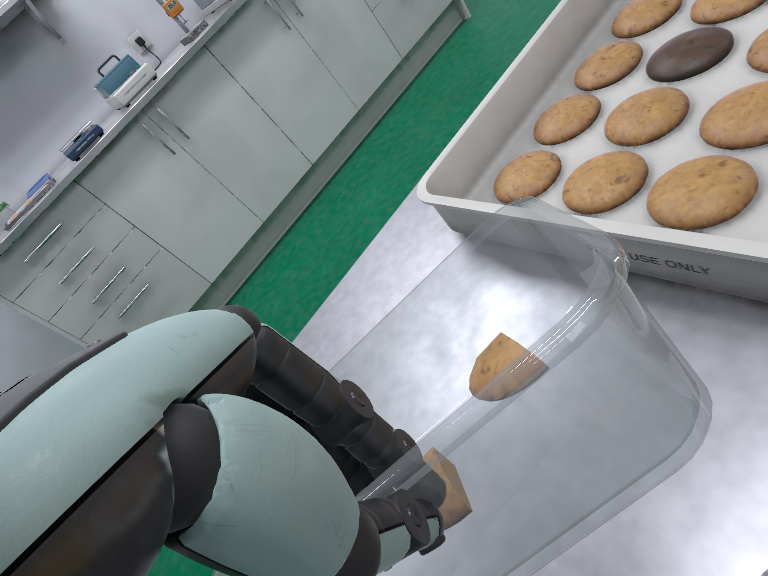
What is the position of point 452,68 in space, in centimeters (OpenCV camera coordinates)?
(36.6, -117.4, 263.5)

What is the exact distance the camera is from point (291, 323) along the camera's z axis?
2069 mm

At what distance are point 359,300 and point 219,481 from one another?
44.1 cm

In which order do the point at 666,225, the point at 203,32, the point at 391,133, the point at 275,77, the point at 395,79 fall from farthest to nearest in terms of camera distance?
1. the point at 395,79
2. the point at 391,133
3. the point at 275,77
4. the point at 203,32
5. the point at 666,225

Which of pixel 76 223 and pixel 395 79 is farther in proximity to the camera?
pixel 395 79

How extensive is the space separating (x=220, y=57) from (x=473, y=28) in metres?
1.438

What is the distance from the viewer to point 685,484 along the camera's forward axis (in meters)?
0.251

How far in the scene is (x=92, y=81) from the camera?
243.5 centimetres

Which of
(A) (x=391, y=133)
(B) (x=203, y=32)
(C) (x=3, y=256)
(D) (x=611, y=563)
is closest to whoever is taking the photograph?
(D) (x=611, y=563)

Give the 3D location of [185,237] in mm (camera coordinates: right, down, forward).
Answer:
(-928, -236, 2304)

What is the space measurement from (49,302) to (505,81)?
2199 millimetres

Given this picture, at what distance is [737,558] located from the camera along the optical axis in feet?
0.732

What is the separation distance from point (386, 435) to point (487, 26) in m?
3.001

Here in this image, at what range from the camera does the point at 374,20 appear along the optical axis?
2575 mm

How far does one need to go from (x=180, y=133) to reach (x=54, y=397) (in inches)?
94.20

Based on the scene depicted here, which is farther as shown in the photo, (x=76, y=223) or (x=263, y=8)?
(x=263, y=8)

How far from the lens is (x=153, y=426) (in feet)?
0.224

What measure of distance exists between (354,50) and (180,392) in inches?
109.22

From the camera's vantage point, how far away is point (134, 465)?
62 mm

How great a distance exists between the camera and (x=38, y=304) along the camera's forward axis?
2.039 m

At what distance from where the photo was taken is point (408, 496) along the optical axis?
12.5 centimetres

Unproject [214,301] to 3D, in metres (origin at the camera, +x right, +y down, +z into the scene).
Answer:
(-0.868, 0.069, 2.522)

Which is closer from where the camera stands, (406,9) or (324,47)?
(324,47)
